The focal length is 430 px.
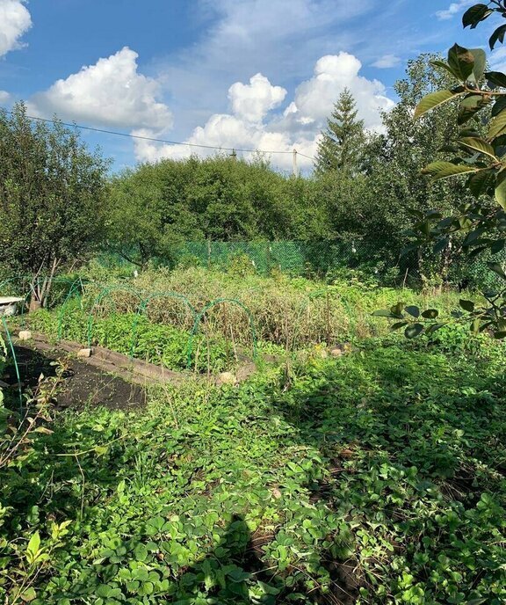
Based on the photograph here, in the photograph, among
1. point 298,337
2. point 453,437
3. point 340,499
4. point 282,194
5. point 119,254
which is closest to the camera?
point 340,499

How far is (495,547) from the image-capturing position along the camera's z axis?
6.68 feet

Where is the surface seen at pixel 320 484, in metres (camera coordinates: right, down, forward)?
(0.43, 1.15, 2.73)

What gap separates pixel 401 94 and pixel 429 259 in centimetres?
391

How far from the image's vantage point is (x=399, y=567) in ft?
6.70

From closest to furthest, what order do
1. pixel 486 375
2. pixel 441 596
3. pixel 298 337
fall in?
1. pixel 441 596
2. pixel 486 375
3. pixel 298 337

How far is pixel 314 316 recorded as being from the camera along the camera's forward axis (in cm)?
635

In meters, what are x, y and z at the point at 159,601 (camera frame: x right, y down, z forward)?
(-0.40, 1.27, 1.83)

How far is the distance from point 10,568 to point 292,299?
502 cm

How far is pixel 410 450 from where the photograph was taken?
2930 millimetres

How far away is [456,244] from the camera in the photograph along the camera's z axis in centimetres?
926

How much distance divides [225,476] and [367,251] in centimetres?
998

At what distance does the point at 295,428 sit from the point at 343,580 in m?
1.40

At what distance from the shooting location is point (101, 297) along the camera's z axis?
724 cm

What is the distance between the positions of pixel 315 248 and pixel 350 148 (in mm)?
22579

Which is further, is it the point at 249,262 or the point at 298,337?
the point at 249,262

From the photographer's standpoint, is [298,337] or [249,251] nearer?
[298,337]

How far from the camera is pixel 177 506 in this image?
245 centimetres

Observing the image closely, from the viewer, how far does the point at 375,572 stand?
81.4 inches

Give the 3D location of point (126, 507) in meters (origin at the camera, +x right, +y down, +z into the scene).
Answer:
(-0.73, 1.18, 2.47)

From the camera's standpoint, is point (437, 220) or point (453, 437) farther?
point (453, 437)

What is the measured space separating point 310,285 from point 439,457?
24.5ft

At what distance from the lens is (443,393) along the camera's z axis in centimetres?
390
